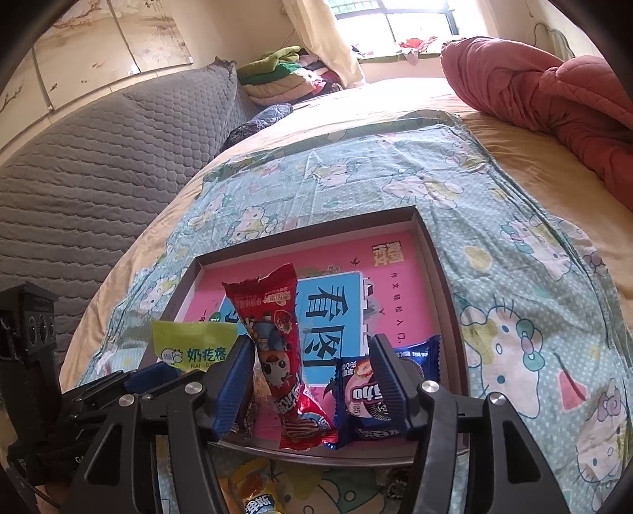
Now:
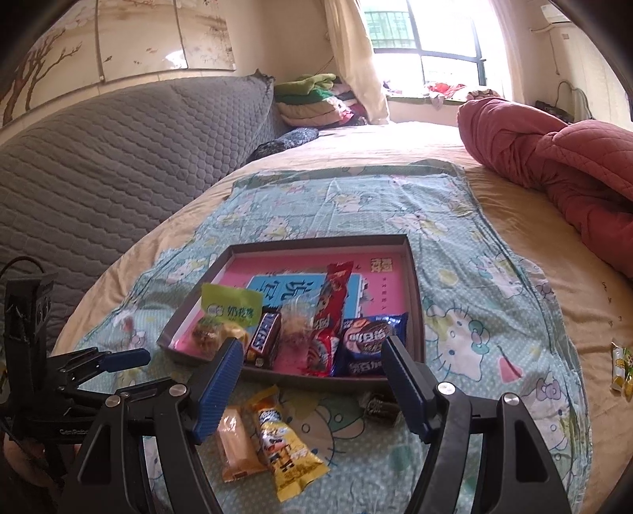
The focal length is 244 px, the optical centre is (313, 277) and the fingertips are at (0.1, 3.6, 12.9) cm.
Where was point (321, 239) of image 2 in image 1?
[304, 229]
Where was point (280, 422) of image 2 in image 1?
[273, 510]
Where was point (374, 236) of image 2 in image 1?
[372, 214]
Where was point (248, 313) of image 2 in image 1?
[217, 355]
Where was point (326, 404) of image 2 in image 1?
[332, 478]
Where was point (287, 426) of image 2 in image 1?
[283, 511]
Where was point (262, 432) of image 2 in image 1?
out of view
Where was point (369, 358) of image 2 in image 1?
[385, 424]
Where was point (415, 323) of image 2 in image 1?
[447, 342]
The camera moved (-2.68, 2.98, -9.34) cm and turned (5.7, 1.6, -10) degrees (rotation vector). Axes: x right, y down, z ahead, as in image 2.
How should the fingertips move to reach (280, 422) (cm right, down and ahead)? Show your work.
Match in image 1: (273, 510)
Lens distortion: too large to triangulate
Depth by eye ≈ 17.4 cm
Right of the camera ≈ -2.7 cm
Down from the camera ≈ 12.0 cm
Offset = (right, down, depth) - fingertips = (-2.7, 12.0, 17.4) - (0.1, 3.6, 12.9) = (-2.8, 8.4, 4.5) cm
Between the fingers? no
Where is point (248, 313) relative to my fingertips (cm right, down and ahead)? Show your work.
Match in image 1: (217, 355)
Lens distortion: too large to triangulate
Depth by eye ≈ 27.3 cm
Right of the camera ≈ -7.6 cm
Down from the camera ≈ 4.2 cm
Offset = (right, down, depth) - fingertips = (-7.6, 4.2, 27.3) - (0.1, 3.6, 12.9) = (-7.7, 0.6, 14.4) cm
Between the fingers? no
